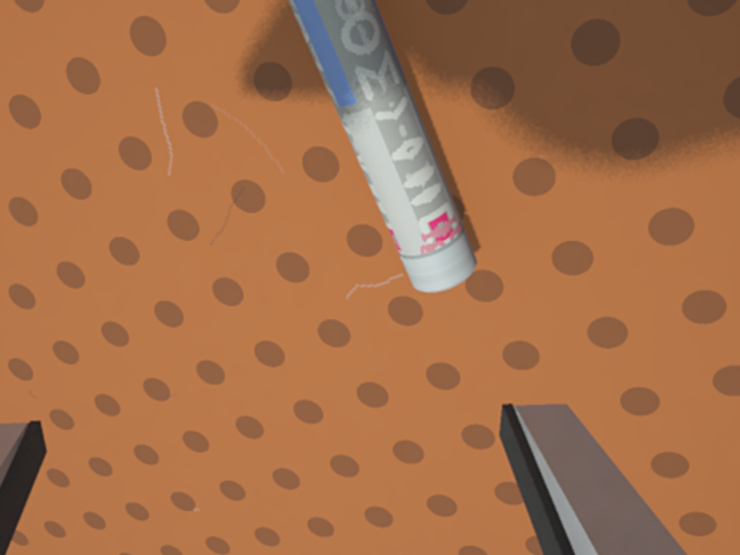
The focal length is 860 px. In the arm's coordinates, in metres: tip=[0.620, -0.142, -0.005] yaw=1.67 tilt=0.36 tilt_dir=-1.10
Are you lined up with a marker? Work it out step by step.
Marker: pixel (387, 139)
Where the gripper would land: (419, 140)
Gap right in the picture ≈ -0.007 m
Gap up in the picture ≈ 0.002 m
Picture right, in the arm's axes = (cos(yaw), sin(yaw)) = (cos(1.67), sin(1.67)) = (-0.099, 0.995)
Picture up, in the arm's axes = (-sin(yaw), cos(yaw)) = (-0.995, -0.099)
Move = gap right × picture right + gap up × picture up = -0.007 × (-0.099, 0.995) + 0.002 × (-0.995, -0.099) = (-0.001, -0.007) m
Target = tip + move = (0.620, -0.142) + (-0.001, -0.007) = (0.619, -0.149) m
Distance to move = √((-0.001)² + (-0.007)²) = 0.007 m
Lined up (within 0.02 m)? 0.007 < 0.02, so yes
